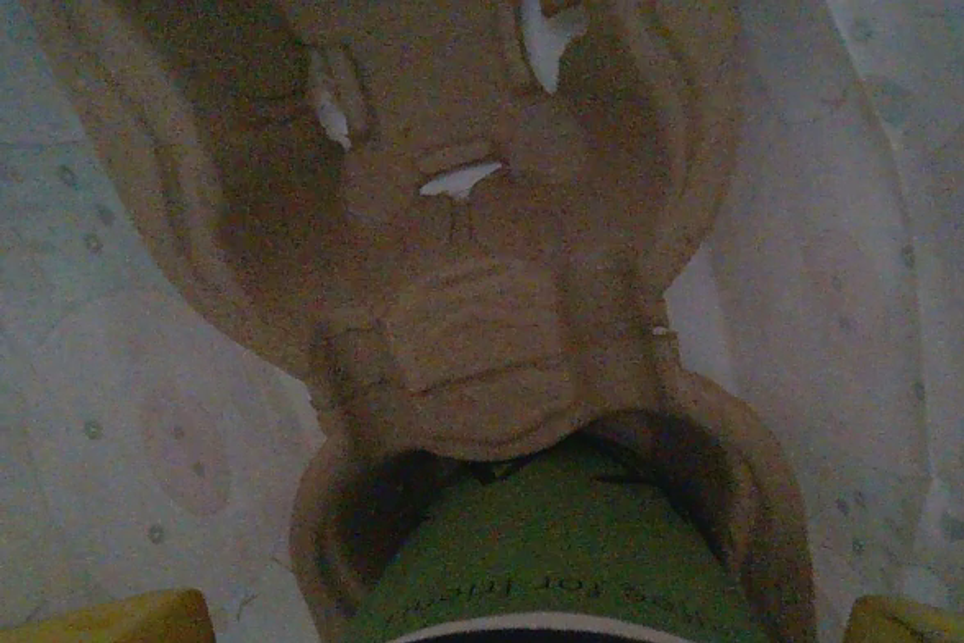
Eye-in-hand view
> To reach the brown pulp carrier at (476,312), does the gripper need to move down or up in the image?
up
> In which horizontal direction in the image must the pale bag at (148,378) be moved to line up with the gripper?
right
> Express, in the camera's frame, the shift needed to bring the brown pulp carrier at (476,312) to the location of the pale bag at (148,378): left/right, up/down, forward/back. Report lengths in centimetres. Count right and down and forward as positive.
[-9.1, +1.1, +5.1]
